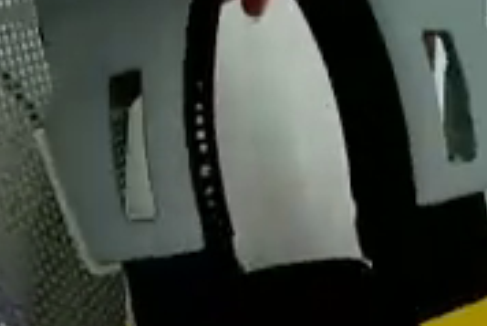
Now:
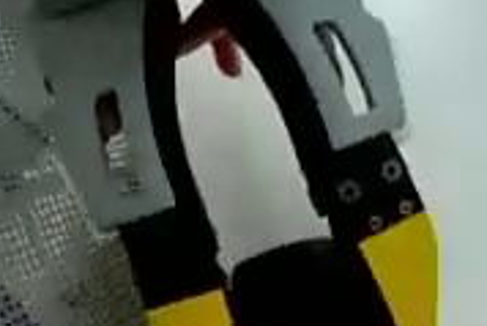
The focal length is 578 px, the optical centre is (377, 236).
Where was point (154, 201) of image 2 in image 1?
moved
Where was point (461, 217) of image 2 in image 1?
out of view
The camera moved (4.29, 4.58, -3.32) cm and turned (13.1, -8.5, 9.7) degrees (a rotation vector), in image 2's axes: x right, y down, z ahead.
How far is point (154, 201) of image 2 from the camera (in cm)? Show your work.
In image 1: it moved, so can't triangulate
Depth ≈ 12.5 cm
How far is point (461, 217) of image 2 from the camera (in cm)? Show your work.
In image 1: out of view, so can't triangulate
Depth ≈ 20.2 cm
